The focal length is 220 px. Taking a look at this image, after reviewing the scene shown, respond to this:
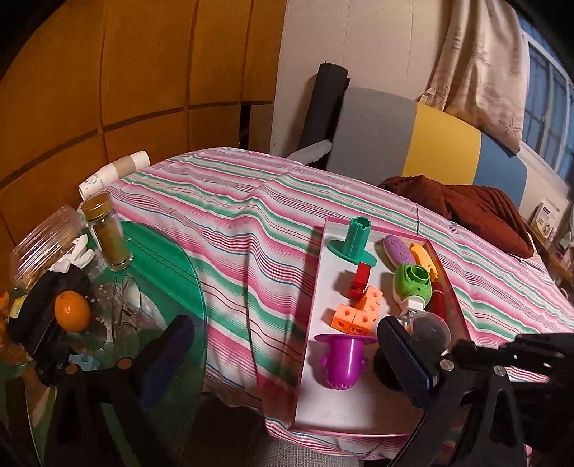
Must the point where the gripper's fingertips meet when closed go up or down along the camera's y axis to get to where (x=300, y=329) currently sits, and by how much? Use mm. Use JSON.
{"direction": "down", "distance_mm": 43}

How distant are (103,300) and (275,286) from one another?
0.739ft

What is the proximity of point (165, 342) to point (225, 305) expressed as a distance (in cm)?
14.7

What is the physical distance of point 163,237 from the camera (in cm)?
30.2

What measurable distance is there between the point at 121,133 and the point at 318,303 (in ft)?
2.456

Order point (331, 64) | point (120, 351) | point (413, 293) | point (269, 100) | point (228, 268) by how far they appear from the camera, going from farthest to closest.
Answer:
1. point (269, 100)
2. point (331, 64)
3. point (228, 268)
4. point (413, 293)
5. point (120, 351)

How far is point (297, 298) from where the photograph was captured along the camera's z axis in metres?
0.241

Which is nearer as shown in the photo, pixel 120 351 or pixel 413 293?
pixel 120 351

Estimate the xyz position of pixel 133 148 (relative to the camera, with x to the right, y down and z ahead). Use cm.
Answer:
(-51.1, -34.8, 55.5)

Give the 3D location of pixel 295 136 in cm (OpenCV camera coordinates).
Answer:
(7.0, -77.6, 135.2)

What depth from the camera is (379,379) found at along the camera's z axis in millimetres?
168

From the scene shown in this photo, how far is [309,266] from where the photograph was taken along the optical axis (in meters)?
0.290

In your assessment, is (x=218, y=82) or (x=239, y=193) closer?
(x=239, y=193)

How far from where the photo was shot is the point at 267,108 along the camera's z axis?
119.8 cm

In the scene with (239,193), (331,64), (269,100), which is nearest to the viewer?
(239,193)

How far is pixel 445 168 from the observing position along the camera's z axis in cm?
79.8

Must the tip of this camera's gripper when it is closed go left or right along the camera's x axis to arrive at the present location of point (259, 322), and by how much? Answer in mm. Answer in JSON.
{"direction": "left", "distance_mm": 25}

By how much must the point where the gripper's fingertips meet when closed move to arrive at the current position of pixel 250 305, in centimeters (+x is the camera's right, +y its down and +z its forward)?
(-3.5, 2.0, 8.7)

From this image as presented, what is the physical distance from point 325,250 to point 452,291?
0.194m

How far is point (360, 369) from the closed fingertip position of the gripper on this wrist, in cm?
9.4

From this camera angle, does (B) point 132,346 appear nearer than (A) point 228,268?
Yes

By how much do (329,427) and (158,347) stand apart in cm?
14.7

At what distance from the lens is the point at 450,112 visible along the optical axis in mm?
758

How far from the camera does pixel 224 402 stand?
0.171 m

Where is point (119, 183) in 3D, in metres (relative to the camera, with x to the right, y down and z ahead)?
(-0.460, -0.190, 0.465)

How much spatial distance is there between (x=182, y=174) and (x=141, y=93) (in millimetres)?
384

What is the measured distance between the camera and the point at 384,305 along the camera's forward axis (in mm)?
242
